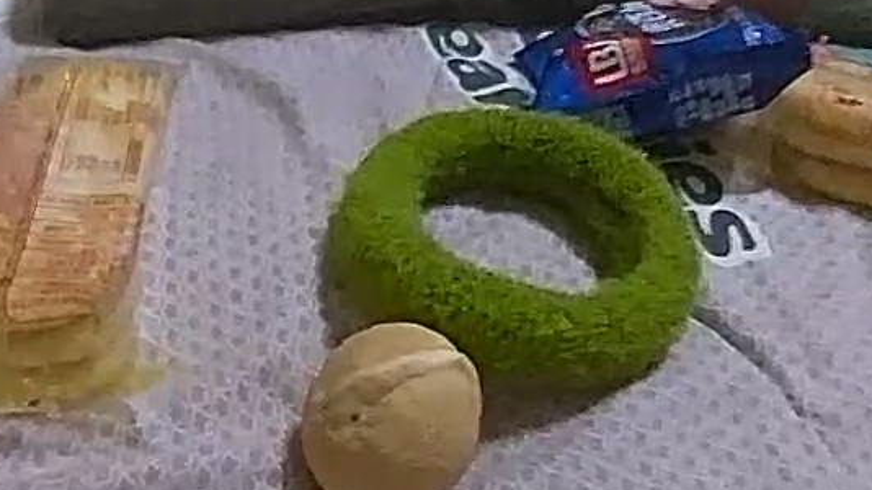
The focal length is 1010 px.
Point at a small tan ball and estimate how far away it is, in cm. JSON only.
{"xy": [397, 396], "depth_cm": 16.8}
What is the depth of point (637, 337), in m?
0.186
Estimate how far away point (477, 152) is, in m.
0.223
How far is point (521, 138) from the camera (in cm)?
22.1
